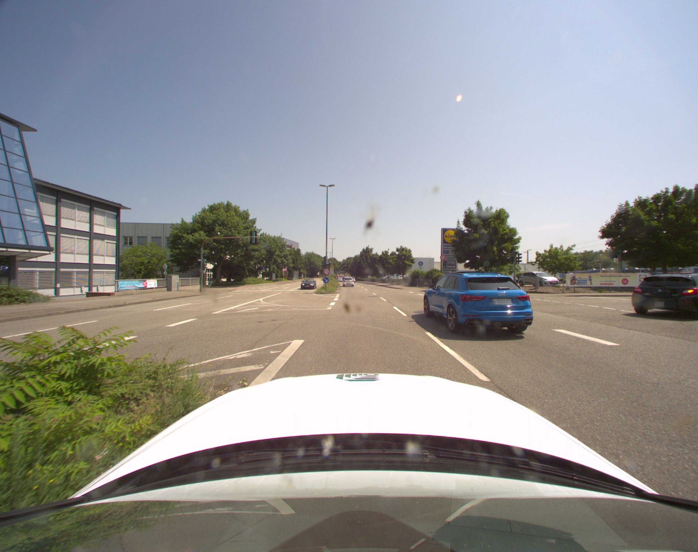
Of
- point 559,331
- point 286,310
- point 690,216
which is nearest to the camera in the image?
point 559,331

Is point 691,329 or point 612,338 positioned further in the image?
point 691,329

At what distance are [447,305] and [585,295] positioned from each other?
16.7m

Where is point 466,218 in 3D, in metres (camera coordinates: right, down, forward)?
(11.51, -5.62, 26.66)

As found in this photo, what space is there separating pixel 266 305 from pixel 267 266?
192 feet

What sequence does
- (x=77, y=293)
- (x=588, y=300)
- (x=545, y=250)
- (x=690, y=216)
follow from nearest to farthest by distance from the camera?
(x=588, y=300) < (x=690, y=216) < (x=77, y=293) < (x=545, y=250)

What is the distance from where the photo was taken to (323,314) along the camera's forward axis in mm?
10421

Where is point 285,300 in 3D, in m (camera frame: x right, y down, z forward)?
(-4.45, 1.69, 16.94)

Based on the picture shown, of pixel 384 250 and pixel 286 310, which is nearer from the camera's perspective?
pixel 286 310

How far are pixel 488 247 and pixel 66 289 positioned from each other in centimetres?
4250

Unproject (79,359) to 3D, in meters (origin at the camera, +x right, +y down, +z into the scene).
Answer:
(-2.49, 0.76, 2.37)

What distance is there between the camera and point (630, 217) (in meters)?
22.7

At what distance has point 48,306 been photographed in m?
13.0

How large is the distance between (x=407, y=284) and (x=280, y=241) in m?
50.9

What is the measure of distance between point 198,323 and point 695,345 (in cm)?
1261

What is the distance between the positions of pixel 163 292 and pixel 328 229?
16.1 meters

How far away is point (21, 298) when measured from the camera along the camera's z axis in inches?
521

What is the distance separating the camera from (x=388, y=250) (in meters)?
56.8

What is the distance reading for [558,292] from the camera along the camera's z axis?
19969 millimetres

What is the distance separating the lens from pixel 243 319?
9530 millimetres

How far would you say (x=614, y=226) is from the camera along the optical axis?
22.7 m

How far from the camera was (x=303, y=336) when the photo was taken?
6588 mm

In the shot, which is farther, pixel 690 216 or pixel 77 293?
pixel 77 293
